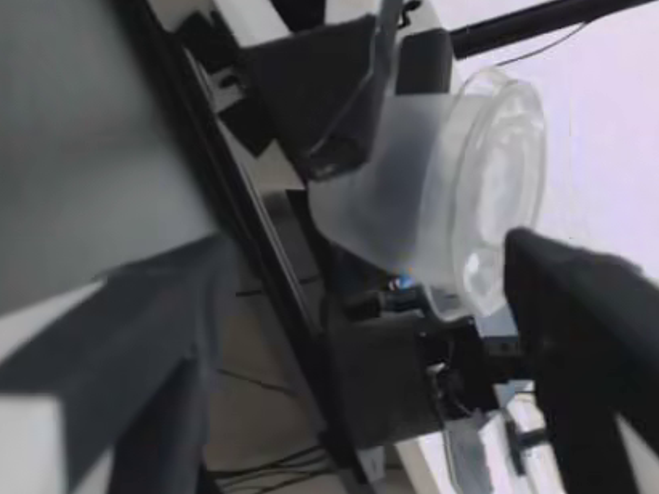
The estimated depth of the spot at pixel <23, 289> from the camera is 0.396 metres.
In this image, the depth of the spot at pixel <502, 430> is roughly 2.031 metres.
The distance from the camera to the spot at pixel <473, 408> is 0.816 metres.
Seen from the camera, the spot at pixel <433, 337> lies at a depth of 0.798 metres.
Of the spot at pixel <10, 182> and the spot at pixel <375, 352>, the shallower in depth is the spot at pixel <10, 182>.
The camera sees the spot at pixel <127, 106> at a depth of 0.553 metres.
